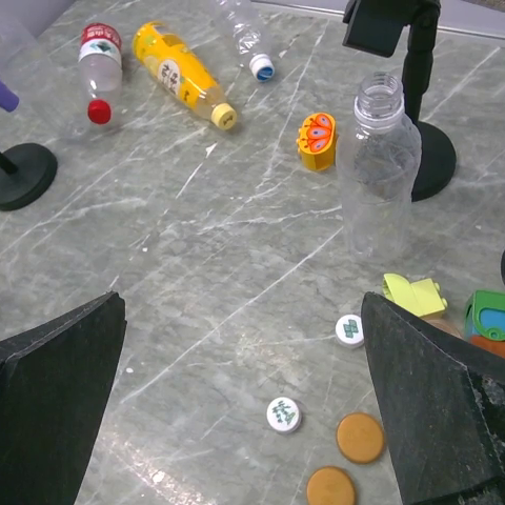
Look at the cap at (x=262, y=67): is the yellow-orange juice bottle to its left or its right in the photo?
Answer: left
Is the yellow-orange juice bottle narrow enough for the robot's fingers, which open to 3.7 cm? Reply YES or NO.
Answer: NO
